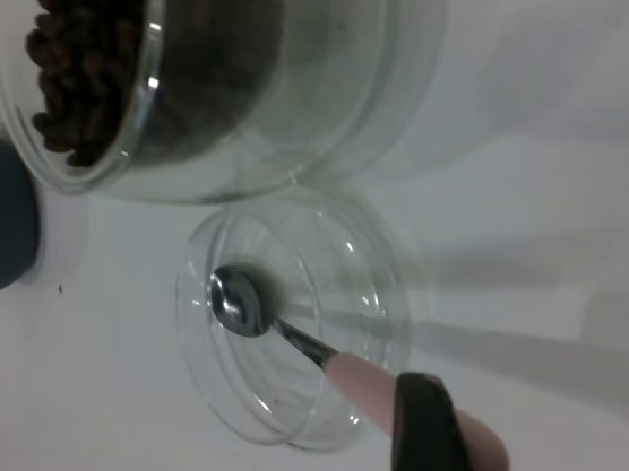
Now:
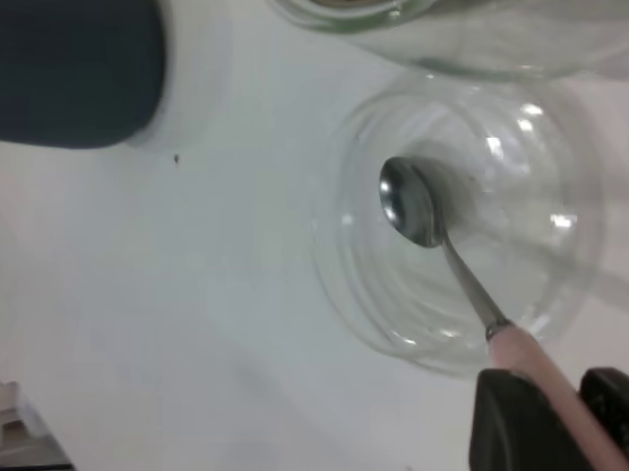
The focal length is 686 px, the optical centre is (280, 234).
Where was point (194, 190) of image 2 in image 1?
[82, 316]
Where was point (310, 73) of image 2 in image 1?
[156, 200]
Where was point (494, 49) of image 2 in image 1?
[283, 164]
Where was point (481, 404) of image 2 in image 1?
on the gripper
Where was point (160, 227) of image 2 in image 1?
[59, 356]
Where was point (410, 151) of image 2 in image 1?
[242, 255]
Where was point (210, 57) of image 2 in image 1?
[76, 195]
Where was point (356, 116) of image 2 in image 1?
[198, 232]
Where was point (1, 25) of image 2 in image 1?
out of view
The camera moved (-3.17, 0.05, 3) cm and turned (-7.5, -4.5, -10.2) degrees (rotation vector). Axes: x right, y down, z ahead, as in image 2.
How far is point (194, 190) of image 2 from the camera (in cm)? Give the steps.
Match in image 1: (82, 316)
Lens distortion: small
With the camera's turn undone = (82, 316) rotated by (7.5, 4.5, 10.2) degrees = (136, 195)
Parallax in x = 136 - 194 = -58 px
Pixels from centre = 136 - 280 = -144 px
Depth = (focal length × move right - pixels from centre × move ahead) / parallax = (686 × (-3.17) - (-144) × 3) / (-58) = (-2174.62 - (-432)) / (-58) = -1742.62 / (-58) = 30.0 cm
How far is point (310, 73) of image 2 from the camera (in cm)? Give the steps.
Match in image 1: (156, 200)
Lens distortion: small
With the camera's turn undone = (156, 200) rotated by (7.5, 4.5, 10.2) degrees = (225, 93)
Parallax in x = 225 - 310 = -85 px
Pixels from centre = 225 - 280 = -55 px
Depth = (focal length × move right - pixels from centre × move ahead) / parallax = (686 × (-3.17) - (-55) × 3) / (-85) = (-2174.62 - (-165)) / (-85) = -2009.62 / (-85) = 23.6 cm
